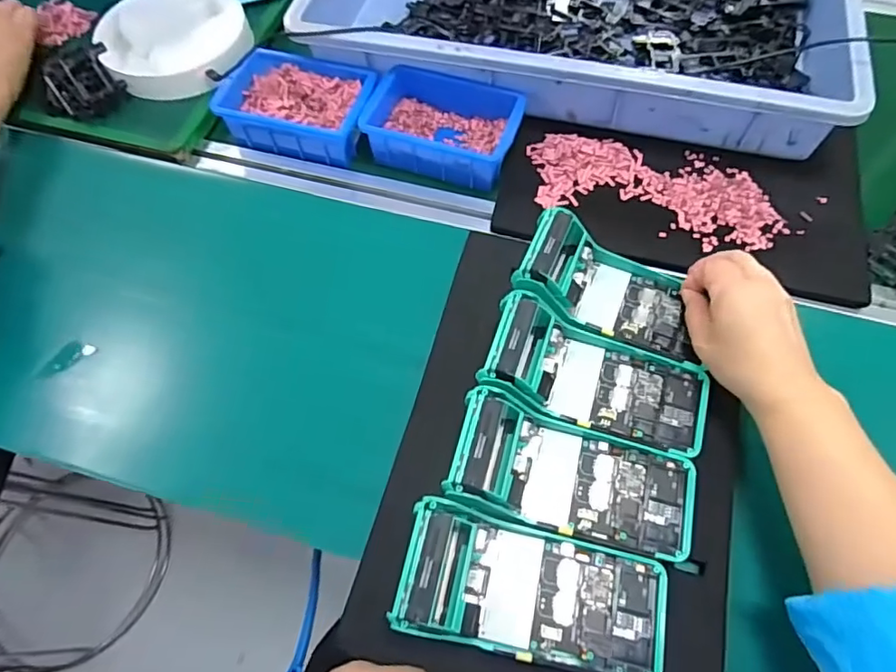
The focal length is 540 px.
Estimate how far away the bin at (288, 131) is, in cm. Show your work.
Edge pixels: (210, 100), (359, 133)
True size ≈ 16.0 cm
Apparent size = √((359 - 210)² + (133 - 100)²) = 153 px
Depth = focal length · true size / apparent size = 540 · 16.0 / 153 = 56.5 cm
